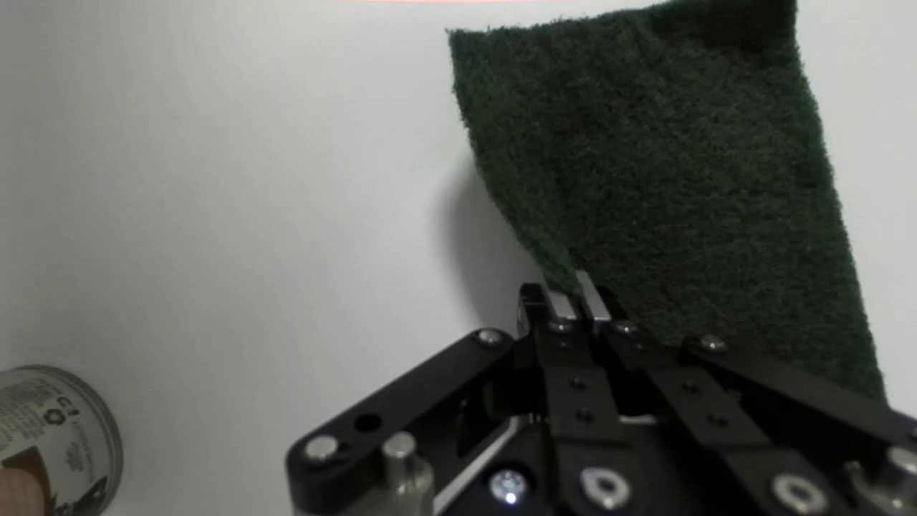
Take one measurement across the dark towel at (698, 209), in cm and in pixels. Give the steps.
True size ≈ 10.2 cm
Edge pixels: (527, 249), (832, 179)
Size in the image = √((832 − 527)² + (249 − 179)²) = 313 px
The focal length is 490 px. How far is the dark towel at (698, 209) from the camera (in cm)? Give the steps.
Distance = focal length × true size ÷ size in the image = 490 × 10.2 ÷ 313 = 16.0 cm
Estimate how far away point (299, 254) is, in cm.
19.0
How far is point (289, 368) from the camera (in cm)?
19.3
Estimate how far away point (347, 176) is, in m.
0.186
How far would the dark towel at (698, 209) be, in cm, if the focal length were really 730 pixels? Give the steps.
Distance = focal length × true size ÷ size in the image = 730 × 10.2 ÷ 313 = 23.8 cm
